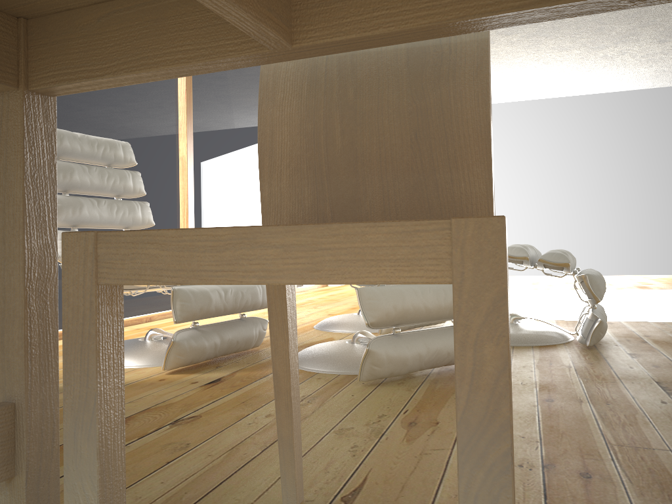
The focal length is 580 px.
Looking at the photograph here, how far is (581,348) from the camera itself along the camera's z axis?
233cm

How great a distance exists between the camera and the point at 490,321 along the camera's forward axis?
0.43 meters

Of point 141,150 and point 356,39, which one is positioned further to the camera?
point 141,150

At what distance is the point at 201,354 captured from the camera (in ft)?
6.81

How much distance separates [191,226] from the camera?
4.06 m

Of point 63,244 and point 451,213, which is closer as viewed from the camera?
point 63,244

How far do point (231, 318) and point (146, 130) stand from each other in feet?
4.26

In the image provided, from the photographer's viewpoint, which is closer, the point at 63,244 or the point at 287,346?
the point at 63,244

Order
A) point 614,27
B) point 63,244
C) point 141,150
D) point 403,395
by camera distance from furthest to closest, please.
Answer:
1. point 614,27
2. point 141,150
3. point 403,395
4. point 63,244

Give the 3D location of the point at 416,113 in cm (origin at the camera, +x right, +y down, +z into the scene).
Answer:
(12, -17, 84)

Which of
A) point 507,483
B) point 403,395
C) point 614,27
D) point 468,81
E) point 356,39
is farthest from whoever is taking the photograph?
point 614,27

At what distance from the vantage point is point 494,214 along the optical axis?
0.84 m

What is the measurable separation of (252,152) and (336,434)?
3984 mm

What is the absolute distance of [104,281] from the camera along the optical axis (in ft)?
1.76

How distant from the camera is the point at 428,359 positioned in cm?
186

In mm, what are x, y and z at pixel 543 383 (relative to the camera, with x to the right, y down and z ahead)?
(625, 450, 1755)

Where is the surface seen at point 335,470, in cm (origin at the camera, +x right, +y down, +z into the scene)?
(0, 45, 110)

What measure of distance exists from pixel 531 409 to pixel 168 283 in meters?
1.22

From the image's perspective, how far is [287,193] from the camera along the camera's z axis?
2.95 ft

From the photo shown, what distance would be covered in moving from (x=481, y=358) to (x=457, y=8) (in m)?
0.32

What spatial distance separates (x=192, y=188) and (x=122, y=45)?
3.49 meters

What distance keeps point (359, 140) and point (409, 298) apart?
40.9 inches

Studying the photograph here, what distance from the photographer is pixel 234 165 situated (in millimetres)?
4736
